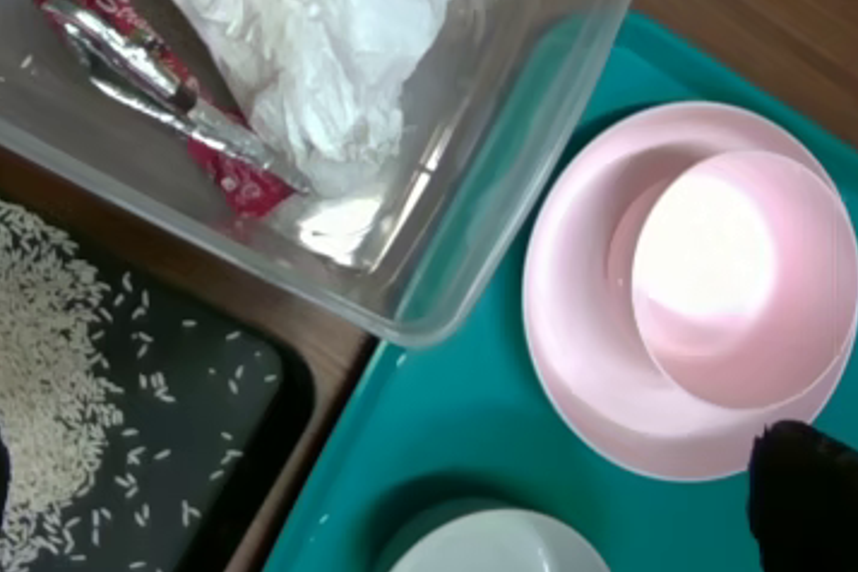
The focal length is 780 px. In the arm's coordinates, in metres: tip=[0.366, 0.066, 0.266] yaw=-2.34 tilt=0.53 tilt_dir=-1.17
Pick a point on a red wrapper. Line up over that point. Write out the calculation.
Red wrapper: at (253, 188)
Going straight down, the gripper lands at: (266, 287)
Gap right in the picture ≈ 0.001 m
Gap up in the picture ≈ 0.034 m
Picture right, in the arm's axes = (cos(yaw), sin(yaw)) = (cos(-2.34), sin(-2.34)) = (-0.696, -0.718)
Picture up, in the arm's axes = (-sin(yaw), cos(yaw)) = (0.718, -0.696)
Move = gap right × picture right + gap up × picture up = 0.001 × (-0.696, -0.718) + 0.034 × (0.718, -0.696) = (0.024, -0.024) m
Target = tip + move = (0.366, 0.066) + (0.024, -0.024) = (0.390, 0.042) m
Distance to move = √(0.024² + (-0.024)²) = 0.034 m
Lined up already (within 0.02 m)? 0.034 ≥ 0.02, so no
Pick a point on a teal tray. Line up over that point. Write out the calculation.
Teal tray: at (453, 433)
Going straight down, the gripper lands at: (266, 287)
Gap right in the picture ≈ 0.098 m
Gap up in the picture ≈ -0.083 m
Picture right, in the arm's axes = (cos(yaw), sin(yaw)) = (cos(-2.34), sin(-2.34)) = (-0.696, -0.718)
Picture up, in the arm's axes = (-sin(yaw), cos(yaw)) = (0.718, -0.696)
Move = gap right × picture right + gap up × picture up = 0.098 × (-0.696, -0.718) + (-0.083) × (0.718, -0.696) = (-0.128, -0.013) m
Target = tip + move = (0.366, 0.066) + (-0.128, -0.013) = (0.238, 0.053) m
Distance to move = √((-0.128)² + (-0.013)²) = 0.129 m
Lined up already (within 0.02 m)? 0.129 ≥ 0.02, so no
